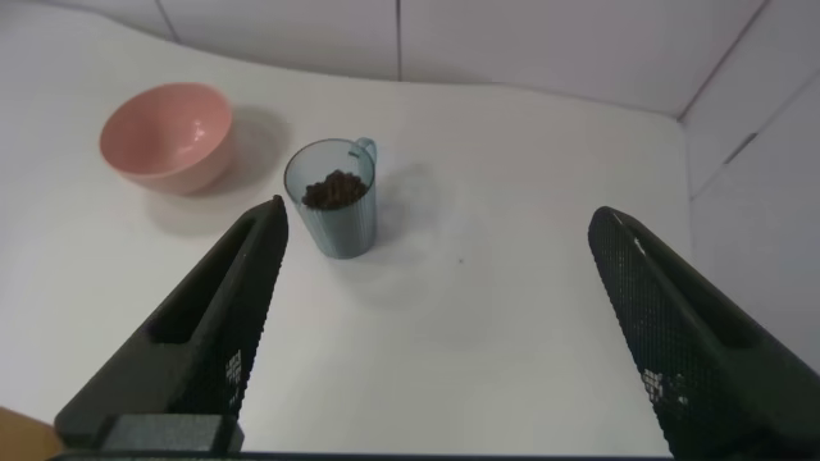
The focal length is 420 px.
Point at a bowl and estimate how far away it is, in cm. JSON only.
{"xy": [168, 135], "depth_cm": 52.2}
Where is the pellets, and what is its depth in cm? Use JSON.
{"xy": [333, 190], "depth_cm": 42.0}
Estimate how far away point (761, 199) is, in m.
0.372
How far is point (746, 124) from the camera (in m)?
0.423
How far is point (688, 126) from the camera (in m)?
0.540
